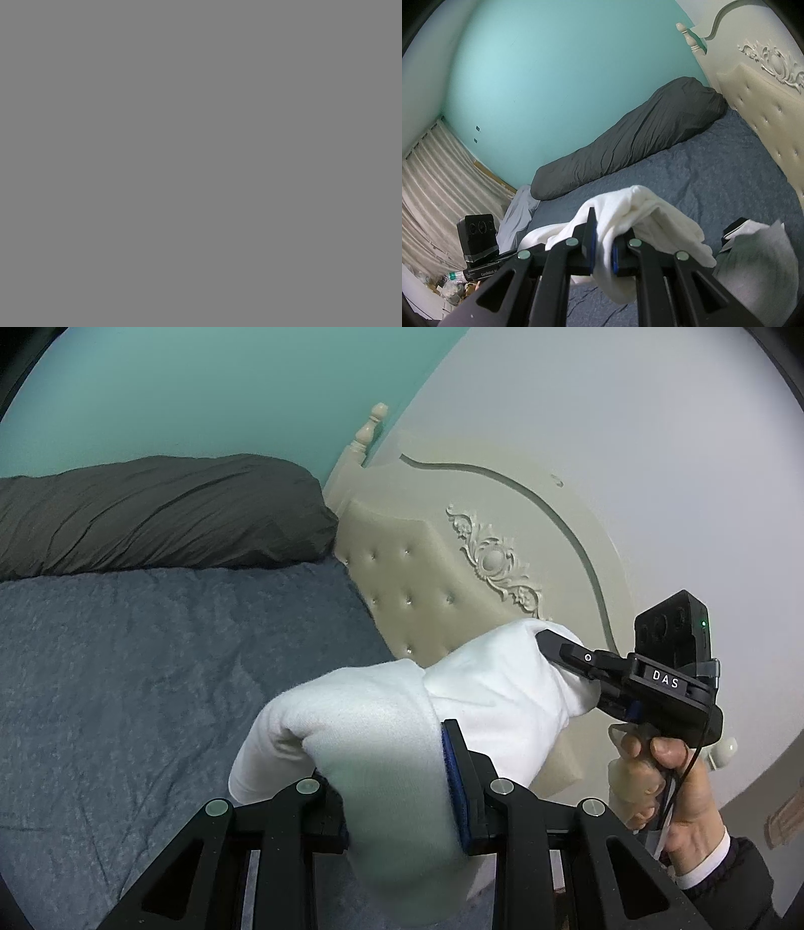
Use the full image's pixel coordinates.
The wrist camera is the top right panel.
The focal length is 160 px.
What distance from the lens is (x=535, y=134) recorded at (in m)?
1.425

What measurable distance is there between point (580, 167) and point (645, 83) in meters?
0.829

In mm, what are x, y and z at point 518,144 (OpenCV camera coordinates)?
(-928, -309, 1568)

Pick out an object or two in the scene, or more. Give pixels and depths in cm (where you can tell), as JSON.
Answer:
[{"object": "long dark grey pillow", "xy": [641, 141], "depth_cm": 93.7}, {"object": "white garment", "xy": [641, 208]}]

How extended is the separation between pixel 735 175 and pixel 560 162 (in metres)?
1.366

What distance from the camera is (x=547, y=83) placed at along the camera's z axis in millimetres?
1057

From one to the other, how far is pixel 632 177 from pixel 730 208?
61.8 centimetres

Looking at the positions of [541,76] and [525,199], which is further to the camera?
[525,199]

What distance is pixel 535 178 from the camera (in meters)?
1.589

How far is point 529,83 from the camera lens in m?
1.070

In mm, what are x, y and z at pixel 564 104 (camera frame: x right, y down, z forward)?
(-300, -545, 1167)

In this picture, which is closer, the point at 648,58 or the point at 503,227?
the point at 648,58

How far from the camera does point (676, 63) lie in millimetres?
791

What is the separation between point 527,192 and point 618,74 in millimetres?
1704

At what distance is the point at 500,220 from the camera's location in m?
1.984

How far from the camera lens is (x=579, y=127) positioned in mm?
1280

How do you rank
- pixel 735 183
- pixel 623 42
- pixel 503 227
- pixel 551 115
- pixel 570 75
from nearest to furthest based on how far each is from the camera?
1. pixel 735 183
2. pixel 623 42
3. pixel 570 75
4. pixel 551 115
5. pixel 503 227

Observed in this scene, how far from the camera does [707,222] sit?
0.470m
